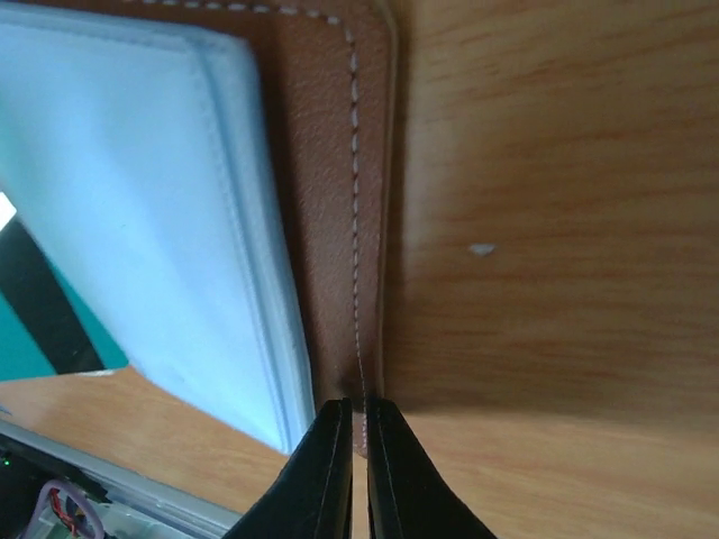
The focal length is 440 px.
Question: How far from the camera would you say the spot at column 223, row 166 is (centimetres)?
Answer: It's 5.7 centimetres away.

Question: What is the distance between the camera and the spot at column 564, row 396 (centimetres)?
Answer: 7.3 centimetres.

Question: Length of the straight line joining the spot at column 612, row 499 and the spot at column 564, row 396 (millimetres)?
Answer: Best guess: 34 millimetres.

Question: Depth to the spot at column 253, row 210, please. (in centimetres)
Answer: About 6.1 centimetres.

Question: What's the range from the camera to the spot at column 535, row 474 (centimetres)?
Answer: That's 9.3 centimetres.

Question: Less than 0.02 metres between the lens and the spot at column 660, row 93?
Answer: no

